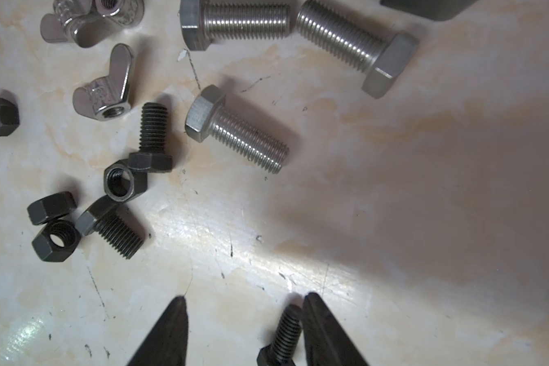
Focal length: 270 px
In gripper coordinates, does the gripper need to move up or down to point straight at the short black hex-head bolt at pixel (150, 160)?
up
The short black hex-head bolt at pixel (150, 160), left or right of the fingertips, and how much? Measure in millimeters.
left by 49 millimeters
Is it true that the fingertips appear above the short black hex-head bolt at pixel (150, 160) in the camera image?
no
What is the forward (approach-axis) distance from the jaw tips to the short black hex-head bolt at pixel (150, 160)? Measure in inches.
2.3 inches
